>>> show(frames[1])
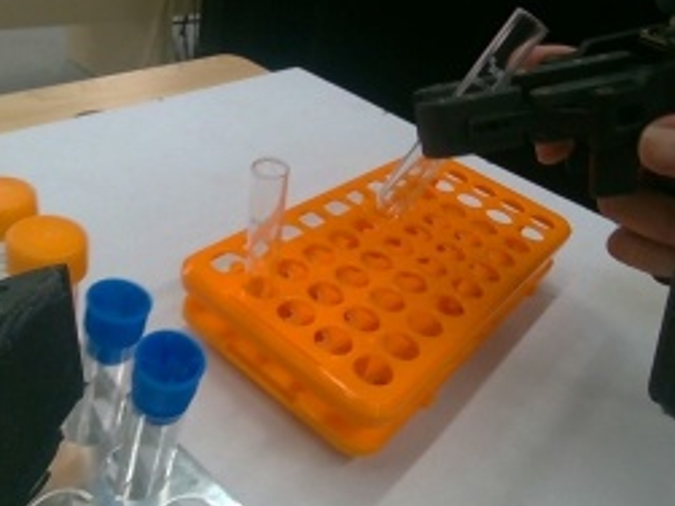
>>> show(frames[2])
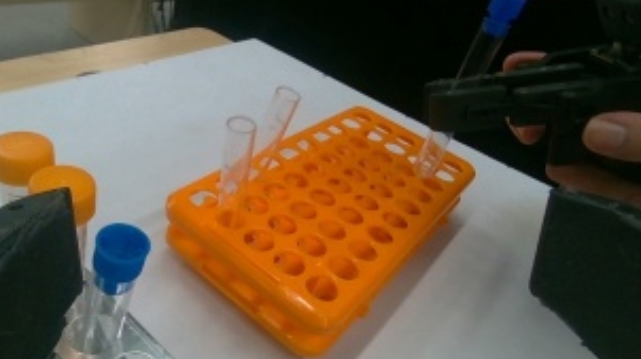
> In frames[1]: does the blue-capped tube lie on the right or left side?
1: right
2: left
2
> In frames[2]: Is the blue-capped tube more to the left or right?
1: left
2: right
2
